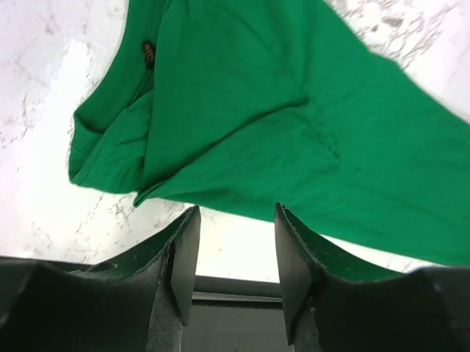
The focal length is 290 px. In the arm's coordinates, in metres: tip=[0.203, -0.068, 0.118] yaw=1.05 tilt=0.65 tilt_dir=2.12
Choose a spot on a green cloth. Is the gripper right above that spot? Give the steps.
Green cloth: at (269, 108)
Where the gripper would land: (194, 162)
Offset right in the picture: about 0.069 m
Offset up in the picture: about 0.043 m
Picture right, in the arm's axes = (cos(yaw), sin(yaw)) = (cos(1.05), sin(1.05)) = (0.498, 0.867)
Picture up, in the arm's axes = (-sin(yaw), cos(yaw)) = (-0.867, 0.498)
Move = offset right * picture right + offset up * picture up = 0.069 * (0.498, 0.867) + 0.043 * (-0.867, 0.498) = (-0.003, 0.081) m
Target = tip + move = (0.203, -0.068) + (-0.003, 0.081) = (0.200, 0.013) m
Distance to move = sqrt((-0.003)^2 + 0.081^2) = 0.081 m
Lined up (within 0.02 m)? 0.081 >= 0.02, so no
